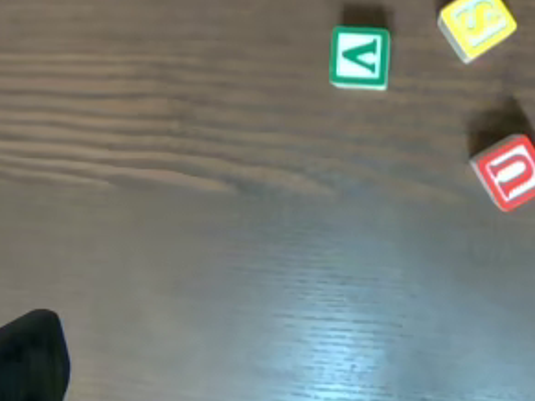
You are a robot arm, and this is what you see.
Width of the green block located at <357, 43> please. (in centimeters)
3.0 cm.

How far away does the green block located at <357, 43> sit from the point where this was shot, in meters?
0.317 m.

